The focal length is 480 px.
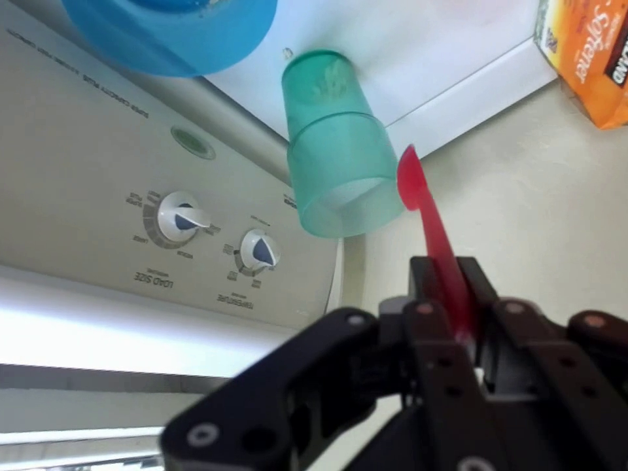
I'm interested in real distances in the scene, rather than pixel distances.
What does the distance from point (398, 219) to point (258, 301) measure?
0.836 ft

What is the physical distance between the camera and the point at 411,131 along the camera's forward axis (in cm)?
53.1

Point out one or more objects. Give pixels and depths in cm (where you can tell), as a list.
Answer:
- green cup (343, 154): 34.2 cm
- pink spoon (437, 229)
- Kirkland box (624, 56): 33.8 cm
- blue bowl (179, 48): 34.3 cm

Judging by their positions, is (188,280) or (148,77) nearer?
(148,77)

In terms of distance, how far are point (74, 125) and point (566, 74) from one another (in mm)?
404

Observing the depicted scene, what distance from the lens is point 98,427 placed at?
0.55 meters

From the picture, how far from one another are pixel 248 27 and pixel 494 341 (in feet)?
0.92

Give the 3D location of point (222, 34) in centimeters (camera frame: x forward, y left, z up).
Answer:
(34.0, 6.3, 14.0)

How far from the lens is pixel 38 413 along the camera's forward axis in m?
0.50

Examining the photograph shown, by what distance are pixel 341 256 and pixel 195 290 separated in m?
0.22

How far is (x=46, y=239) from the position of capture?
0.31 metres

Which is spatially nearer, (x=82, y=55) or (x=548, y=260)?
(x=82, y=55)

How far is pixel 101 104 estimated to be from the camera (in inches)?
13.23

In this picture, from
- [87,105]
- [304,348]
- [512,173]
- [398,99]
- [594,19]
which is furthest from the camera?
[512,173]

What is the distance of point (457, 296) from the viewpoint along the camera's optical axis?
0.477ft

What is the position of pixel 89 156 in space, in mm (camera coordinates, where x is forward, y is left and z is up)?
(328, 146, 52)

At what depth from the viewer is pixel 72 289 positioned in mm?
319

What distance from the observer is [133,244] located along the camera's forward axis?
35.8cm
